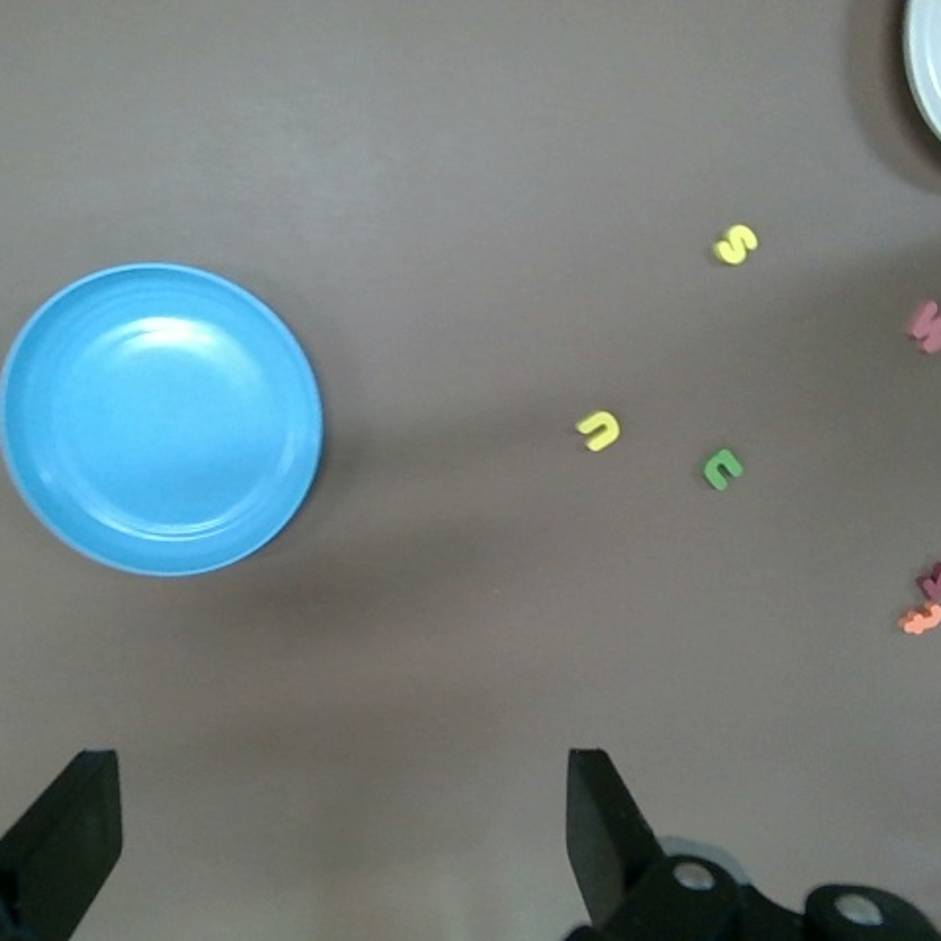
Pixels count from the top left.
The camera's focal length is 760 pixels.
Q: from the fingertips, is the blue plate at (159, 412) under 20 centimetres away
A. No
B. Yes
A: A
